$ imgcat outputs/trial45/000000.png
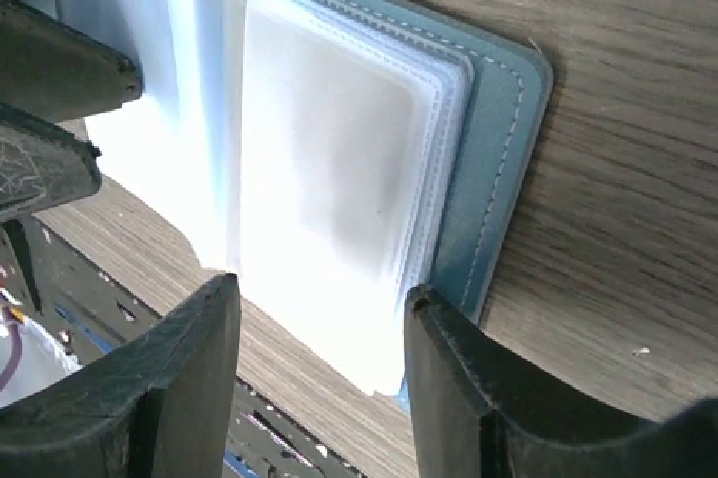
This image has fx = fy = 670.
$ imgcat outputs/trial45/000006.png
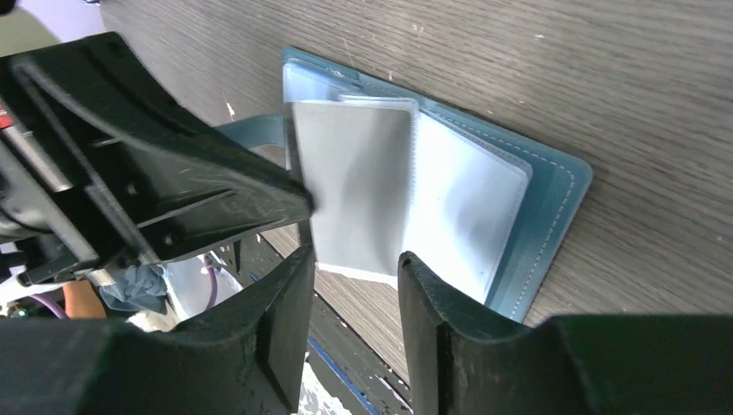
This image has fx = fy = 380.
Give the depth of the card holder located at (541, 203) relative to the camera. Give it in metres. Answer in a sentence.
The camera depth at the card holder located at (541, 203) is 0.122 meters.
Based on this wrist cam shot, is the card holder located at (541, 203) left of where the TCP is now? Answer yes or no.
no
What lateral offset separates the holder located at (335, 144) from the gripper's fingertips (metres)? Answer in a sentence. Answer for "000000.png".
Measured left/right from the fingertips, the holder located at (335, 144) sits 0.004 meters to the right.
